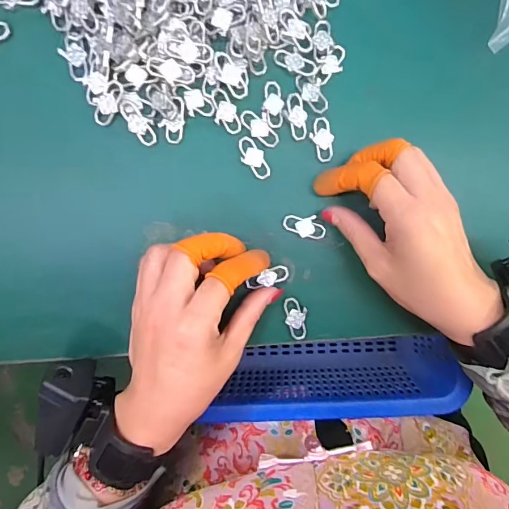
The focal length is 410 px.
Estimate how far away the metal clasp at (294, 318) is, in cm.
30.8
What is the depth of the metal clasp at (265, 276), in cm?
30.2
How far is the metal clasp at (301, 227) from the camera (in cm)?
30.3
